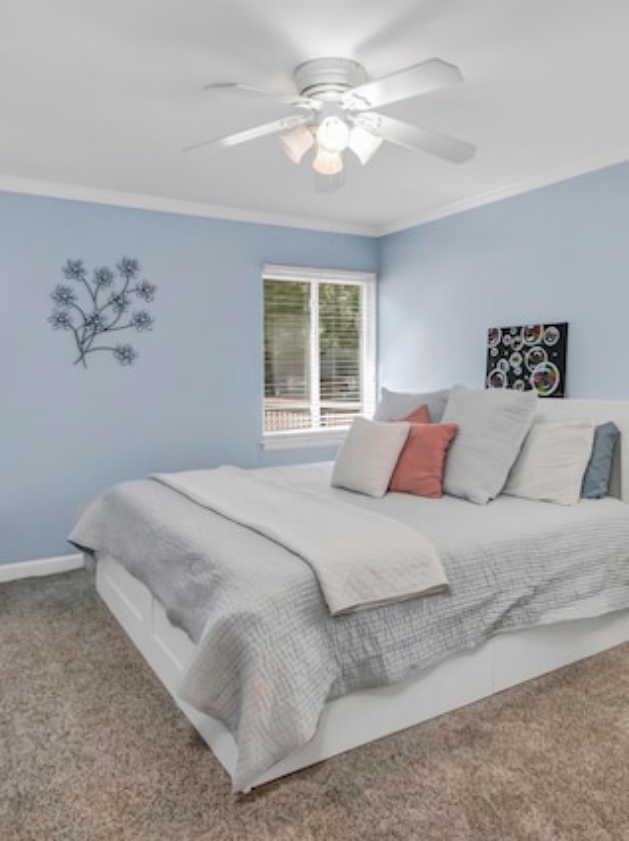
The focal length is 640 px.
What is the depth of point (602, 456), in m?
3.160
